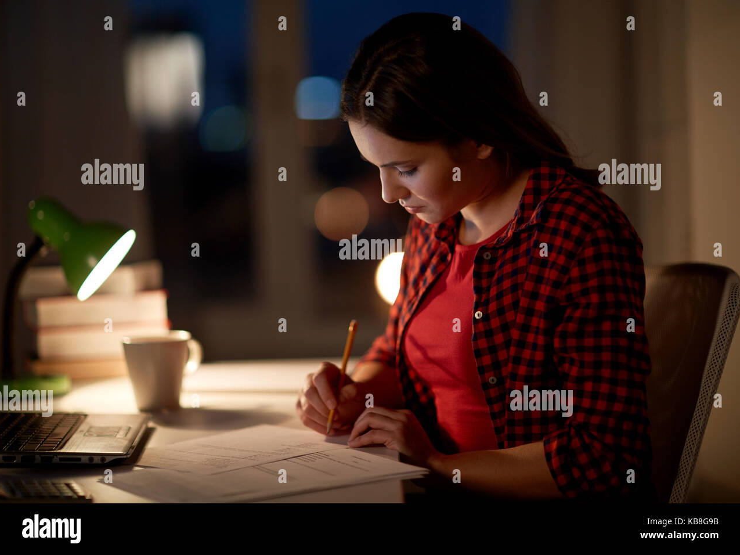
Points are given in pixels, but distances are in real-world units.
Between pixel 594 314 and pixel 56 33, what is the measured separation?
184cm

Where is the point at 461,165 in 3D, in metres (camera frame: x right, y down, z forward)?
(0.14, -0.17, 1.03)

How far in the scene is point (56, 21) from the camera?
199 cm

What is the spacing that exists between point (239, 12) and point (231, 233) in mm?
767

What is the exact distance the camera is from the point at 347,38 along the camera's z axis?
237 cm

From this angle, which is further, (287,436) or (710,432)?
(710,432)

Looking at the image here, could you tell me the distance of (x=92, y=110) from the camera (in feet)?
6.64

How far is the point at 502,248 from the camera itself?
1037mm

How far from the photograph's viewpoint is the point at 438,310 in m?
1.15

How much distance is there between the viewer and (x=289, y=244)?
2.24m

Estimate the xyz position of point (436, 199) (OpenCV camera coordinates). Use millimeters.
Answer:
(103, -120, 1034)

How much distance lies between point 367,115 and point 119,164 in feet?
4.25

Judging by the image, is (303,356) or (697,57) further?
(303,356)

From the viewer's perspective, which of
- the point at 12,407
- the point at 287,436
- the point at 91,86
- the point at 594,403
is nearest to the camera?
the point at 594,403

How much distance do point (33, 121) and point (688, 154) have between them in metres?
1.87

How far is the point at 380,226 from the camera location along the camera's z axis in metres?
2.32

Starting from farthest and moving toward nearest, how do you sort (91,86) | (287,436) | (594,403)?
1. (91,86)
2. (287,436)
3. (594,403)

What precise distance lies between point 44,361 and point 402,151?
1.00 m

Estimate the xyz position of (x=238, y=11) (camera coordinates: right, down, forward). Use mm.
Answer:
(-439, -884, 2223)

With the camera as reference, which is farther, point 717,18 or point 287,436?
point 717,18

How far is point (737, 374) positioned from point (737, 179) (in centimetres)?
39

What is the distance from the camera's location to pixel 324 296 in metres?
2.40

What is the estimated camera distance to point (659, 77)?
1.97 meters
